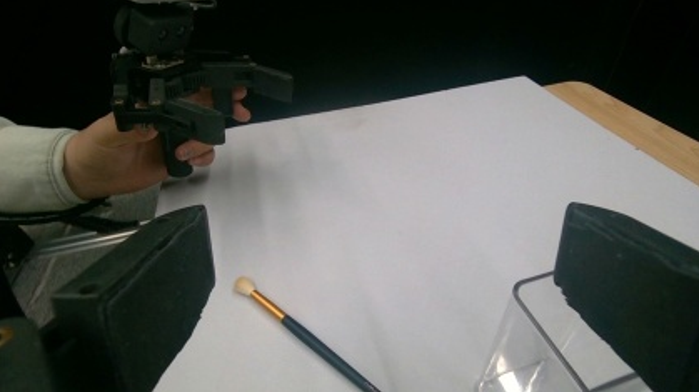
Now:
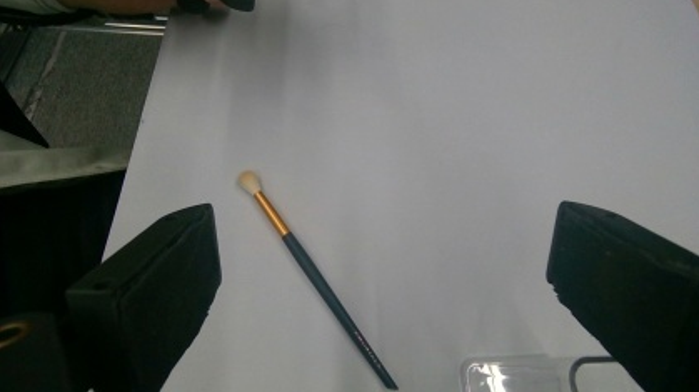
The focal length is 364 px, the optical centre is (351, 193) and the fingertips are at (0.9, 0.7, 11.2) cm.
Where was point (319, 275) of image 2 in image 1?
[319, 342]
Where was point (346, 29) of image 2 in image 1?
[301, 163]
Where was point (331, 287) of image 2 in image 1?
[333, 352]
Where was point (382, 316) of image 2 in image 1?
[388, 365]
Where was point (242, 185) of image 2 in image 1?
[238, 289]
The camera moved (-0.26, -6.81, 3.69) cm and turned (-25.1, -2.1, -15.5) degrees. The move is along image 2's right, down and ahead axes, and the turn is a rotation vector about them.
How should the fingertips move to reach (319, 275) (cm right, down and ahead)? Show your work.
Same point in image 1: (319, 342)
Lens distortion: small
With the camera's turn undone = (319, 342) rotated by (25.1, 2.1, 15.5) degrees = (319, 166)
Shift in y = 166 - 275 = -109 px
Pixels from centre = 166 - 193 = -27 px
Depth = (focal length * move down - pixels from centre * move ahead) / shift = (364 * (-6.81) - (-27) * 3.69) / (-109) = (-2478.84 - (-99.63)) / (-109) = -2379.21 / (-109) = 21.8 cm
Right of the camera = (x - centre x) * depth / focal length = (319 - 351) * 21.8 / 364 = -1.9 cm
Down from the camera = (y - centre y) * depth / focal length = (275 - 193) * 21.8 / 364 = 4.9 cm
From the fingertips = (right, down, depth) - fingertips = (-1.9, 4.9, 21.8) - (0.9, 0.7, 11.2) = (-2.8, 4.2, 10.6) cm
Would the fingertips close on that exact spot? no
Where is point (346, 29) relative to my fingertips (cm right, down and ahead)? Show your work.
Same point in image 1: (301, 163)
Lens distortion: small
With the camera's turn undone = (301, 163) rotated by (25.1, 2.1, 15.5) degrees = (343, -26)
Shift in y = -26 - 29 = -55 px
Pixels from centre = -26 - 193 = -219 px
Depth = (focal length * move down - pixels from centre * move ahead) / shift = (364 * (-6.81) - (-219) * 3.69) / (-55) = (-2478.84 - (-808.11)) / (-55) = -1670.73 / (-55) = 30.4 cm
Right of the camera = (x - centre x) * depth / focal length = (346 - 351) * 30.4 / 364 = -0.4 cm
Down from the camera = (y - centre y) * depth / focal length = (29 - 193) * 30.4 / 364 = -13.7 cm
From the fingertips = (right, down, depth) - fingertips = (-0.4, -13.7, 30.4) - (0.9, 0.7, 11.2) = (-1.3, -14.4, 19.2) cm
Would the fingertips close on that exact spot? no
